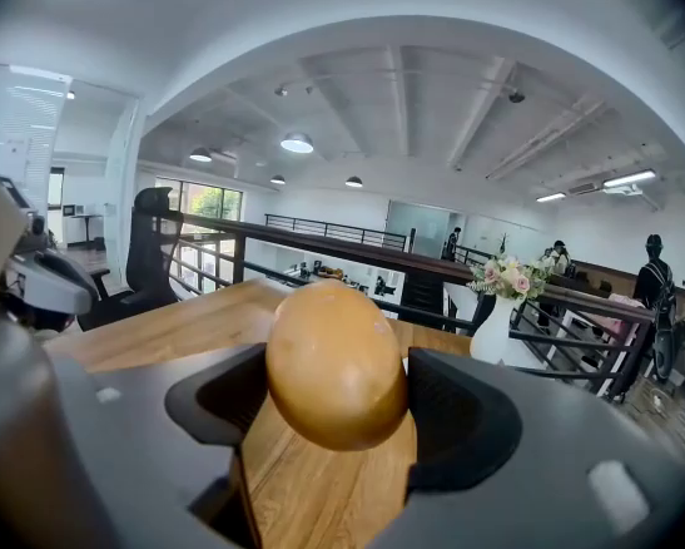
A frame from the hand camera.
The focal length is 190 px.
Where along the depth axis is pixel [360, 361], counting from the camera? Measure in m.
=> 0.07
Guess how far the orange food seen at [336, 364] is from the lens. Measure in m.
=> 0.07
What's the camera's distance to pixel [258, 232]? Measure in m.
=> 0.92
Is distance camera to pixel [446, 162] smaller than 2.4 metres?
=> No
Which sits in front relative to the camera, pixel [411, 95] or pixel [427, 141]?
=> pixel [411, 95]
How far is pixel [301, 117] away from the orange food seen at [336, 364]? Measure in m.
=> 5.13
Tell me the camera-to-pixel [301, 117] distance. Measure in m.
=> 3.49
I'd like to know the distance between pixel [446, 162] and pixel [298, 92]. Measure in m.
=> 4.71
